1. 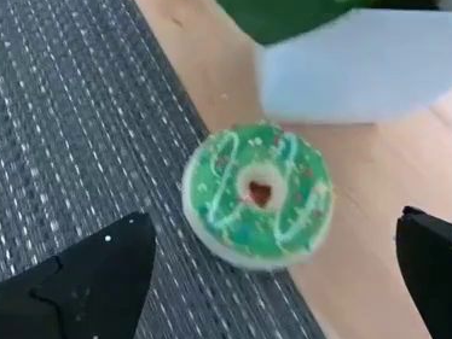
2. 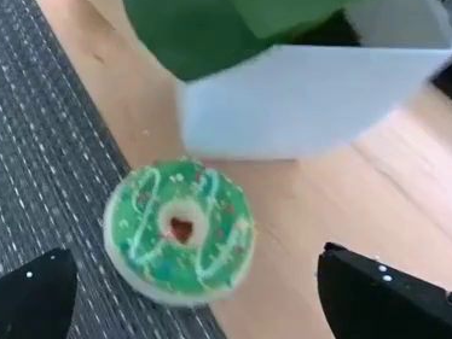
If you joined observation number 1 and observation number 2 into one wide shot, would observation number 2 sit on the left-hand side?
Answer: no
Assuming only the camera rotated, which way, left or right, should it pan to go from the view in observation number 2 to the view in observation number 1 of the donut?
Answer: left
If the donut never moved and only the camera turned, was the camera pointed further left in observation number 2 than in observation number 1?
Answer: no
